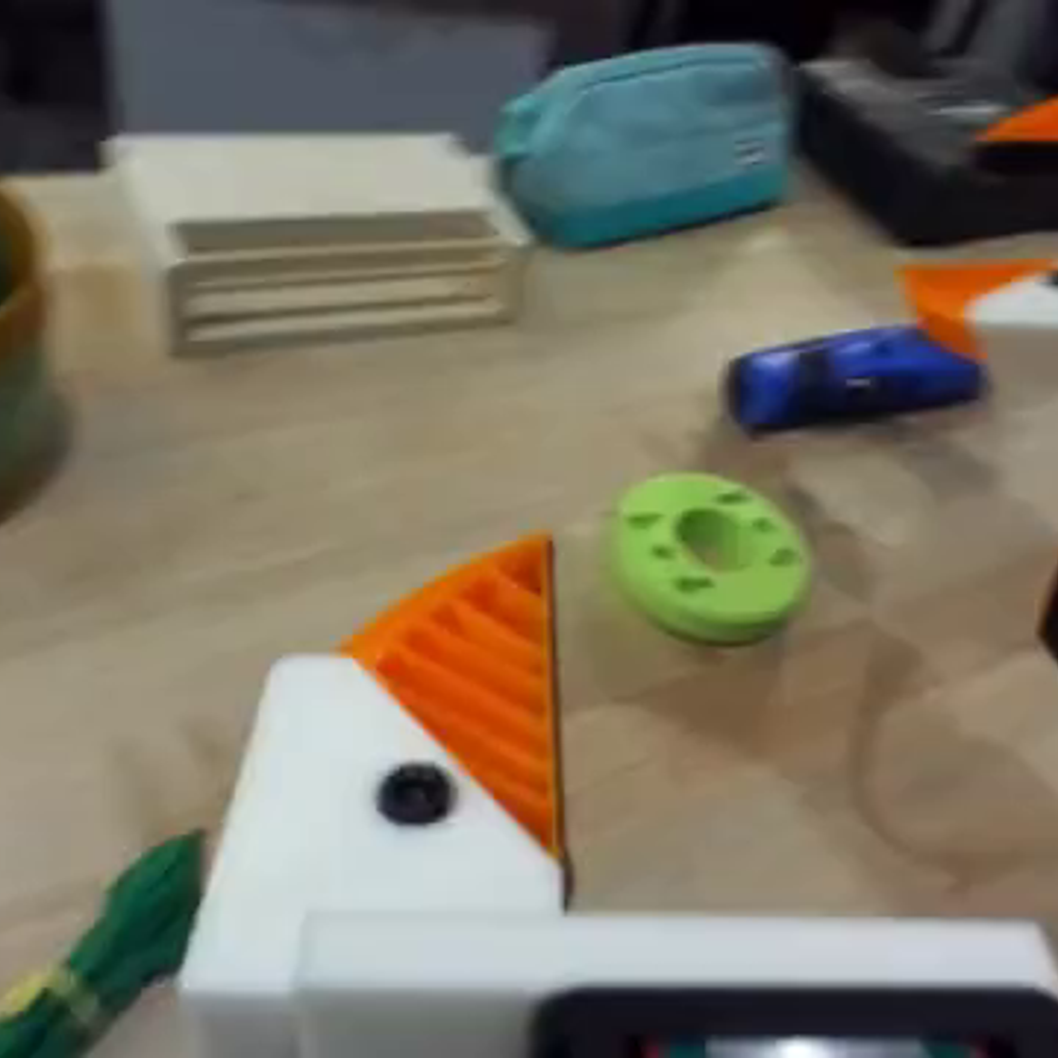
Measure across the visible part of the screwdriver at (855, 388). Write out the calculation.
Actual size ≈ 4.6 cm
Edge pixels: (848, 334), (860, 418)
Apparent size = √((860 - 848)² + (418 - 334)²) = 85 px
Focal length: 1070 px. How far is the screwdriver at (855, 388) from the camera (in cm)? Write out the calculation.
Distance from the camera = focal length × actual size / apparent size = 1070 × 4.6 / 85 = 57.9 cm
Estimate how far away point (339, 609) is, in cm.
42.5
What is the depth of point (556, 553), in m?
0.472
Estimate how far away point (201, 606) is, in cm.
41.0
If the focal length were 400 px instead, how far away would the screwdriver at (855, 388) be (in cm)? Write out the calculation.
Distance from the camera = focal length × actual size / apparent size = 400 × 4.6 / 85 = 21.6 cm
